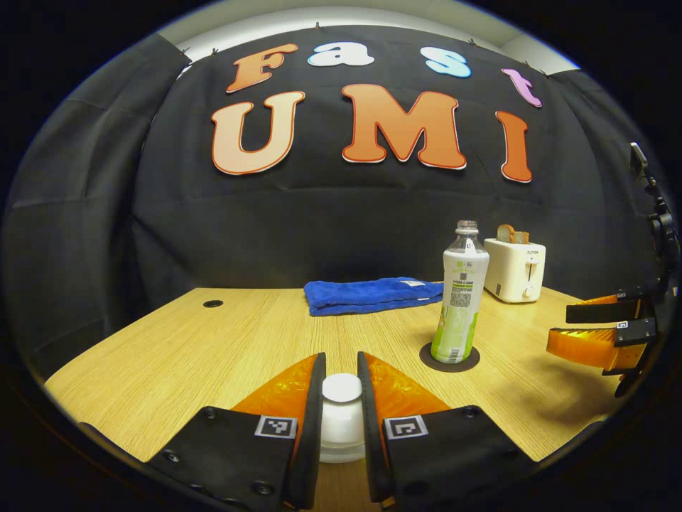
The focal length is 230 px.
Is a bottle in the frame? Format: JSON

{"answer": true}

Looking at this photo, what's the depth of the point at 326,246 (cm)? Format: JSON

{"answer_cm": 66.3}

